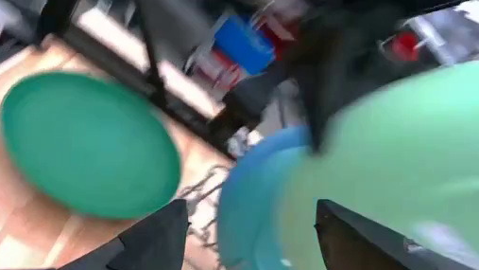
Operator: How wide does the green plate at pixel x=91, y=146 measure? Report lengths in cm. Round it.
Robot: 24 centimetres
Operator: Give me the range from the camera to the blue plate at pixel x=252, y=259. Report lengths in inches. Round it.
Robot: 14 inches
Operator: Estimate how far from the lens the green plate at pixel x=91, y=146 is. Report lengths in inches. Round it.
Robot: 18 inches
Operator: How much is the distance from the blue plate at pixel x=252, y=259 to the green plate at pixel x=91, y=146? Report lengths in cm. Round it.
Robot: 28 centimetres
